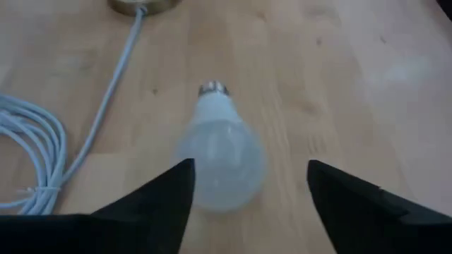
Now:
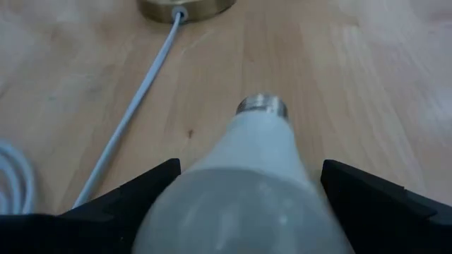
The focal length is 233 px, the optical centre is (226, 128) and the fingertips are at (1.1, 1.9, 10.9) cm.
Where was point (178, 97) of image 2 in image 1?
[145, 70]
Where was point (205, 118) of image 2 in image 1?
[164, 82]
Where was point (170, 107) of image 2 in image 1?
[141, 76]
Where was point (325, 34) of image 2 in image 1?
[243, 25]
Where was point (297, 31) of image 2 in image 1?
[224, 23]
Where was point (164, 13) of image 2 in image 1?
[129, 9]
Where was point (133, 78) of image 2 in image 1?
[111, 58]
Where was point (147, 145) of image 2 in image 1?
[130, 100]
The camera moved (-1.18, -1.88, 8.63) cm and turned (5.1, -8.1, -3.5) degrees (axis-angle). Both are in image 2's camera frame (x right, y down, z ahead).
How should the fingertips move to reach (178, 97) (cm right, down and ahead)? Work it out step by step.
Same point in image 1: (145, 70)
Lens distortion: small
Without the rotation = (145, 70) rotated by (-5.1, 8.1, 3.5) degrees = (184, 90)
Shift in y = 90 - 97 = -7 px, too small to triangulate
Estimated depth: about 14.1 cm
Right of the camera = (x - centre x) * depth / focal length = (178 - 226) * 14.1 / 233 = -2.9 cm
Down from the camera = (y - centre y) * depth / focal length = (97 - 128) * 14.1 / 233 = -1.9 cm
From the fingertips = (right, down, depth) - fingertips = (-2.9, -1.9, 14.1) - (1.1, 1.9, 10.9) = (-4.0, -3.8, 3.2) cm
Would the fingertips close on that exact spot? no
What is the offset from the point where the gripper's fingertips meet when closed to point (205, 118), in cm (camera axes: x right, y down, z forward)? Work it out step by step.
Same point in image 1: (164, 82)
Lens distortion: small, but the point shifts too little to triangulate reliably
Estimated depth: about 13.0 cm
Right of the camera = (x - centre x) * depth / focal length = (205 - 226) * 13.0 / 233 = -1.2 cm
Down from the camera = (y - centre y) * depth / focal length = (118 - 128) * 13.0 / 233 = -0.6 cm
From the fingertips = (right, down, depth) - fingertips = (-1.2, -0.6, 13.0) - (1.1, 1.9, 10.9) = (-2.3, -2.5, 2.1) cm
Would the fingertips close on that exact spot? no
